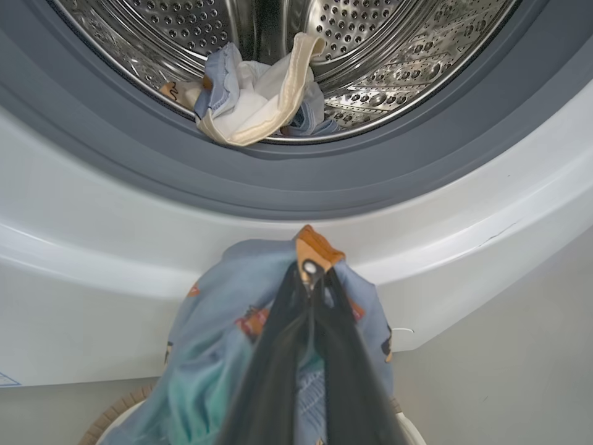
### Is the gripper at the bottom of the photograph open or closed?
Closed, pinching fabric

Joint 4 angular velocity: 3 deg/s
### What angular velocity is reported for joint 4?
3 deg/s

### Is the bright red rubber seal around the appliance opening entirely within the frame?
The seal is grey, not red.

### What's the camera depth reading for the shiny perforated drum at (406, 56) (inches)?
16.5 inches

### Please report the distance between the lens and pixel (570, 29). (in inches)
5.9 inches

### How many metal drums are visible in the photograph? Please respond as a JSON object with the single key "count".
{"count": 1}

